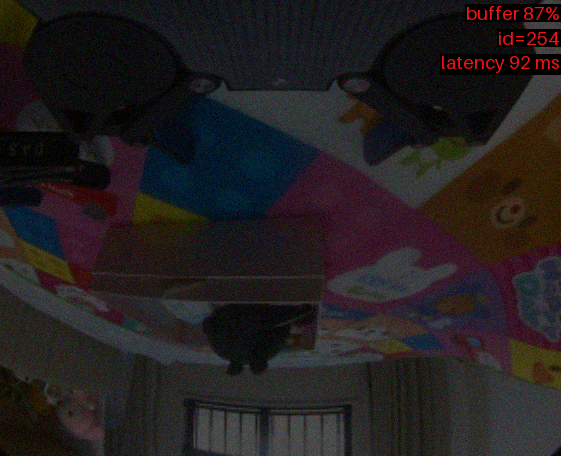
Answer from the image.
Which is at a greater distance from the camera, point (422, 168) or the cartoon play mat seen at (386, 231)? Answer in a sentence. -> That's the cartoon play mat seen at (386, 231).
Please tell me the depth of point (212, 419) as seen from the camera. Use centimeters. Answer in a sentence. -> It's 158.3 centimetres away.
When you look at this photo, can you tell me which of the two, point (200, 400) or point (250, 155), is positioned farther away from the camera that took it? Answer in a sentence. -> Point (200, 400) is farther.
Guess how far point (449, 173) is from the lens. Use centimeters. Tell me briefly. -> Somewhere near 14.9 centimetres.
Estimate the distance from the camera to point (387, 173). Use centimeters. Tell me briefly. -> Estimated at 15.1 centimetres.
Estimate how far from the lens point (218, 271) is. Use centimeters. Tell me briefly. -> Around 16.5 centimetres.
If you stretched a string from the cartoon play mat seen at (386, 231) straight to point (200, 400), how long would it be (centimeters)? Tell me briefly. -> ~213.0 centimetres
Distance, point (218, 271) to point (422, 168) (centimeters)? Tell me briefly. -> Around 14.7 centimetres.
